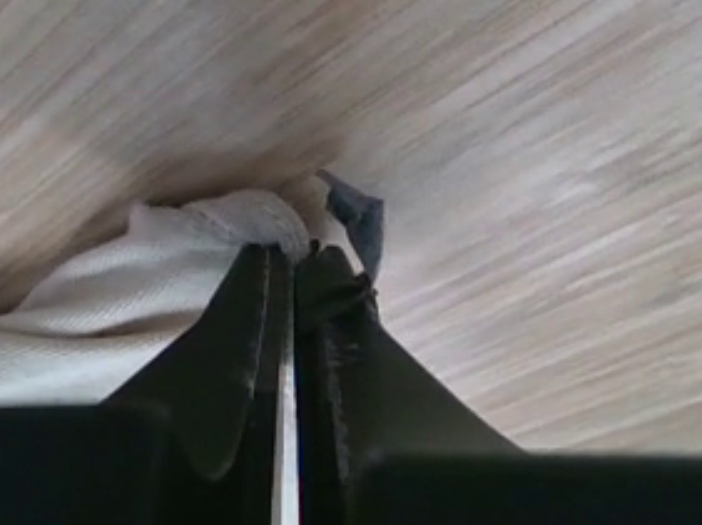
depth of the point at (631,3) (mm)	115
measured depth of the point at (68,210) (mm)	151
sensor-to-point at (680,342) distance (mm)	177
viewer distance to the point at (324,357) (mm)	99
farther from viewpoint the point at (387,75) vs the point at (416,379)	point at (387,75)
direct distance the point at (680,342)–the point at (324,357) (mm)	98
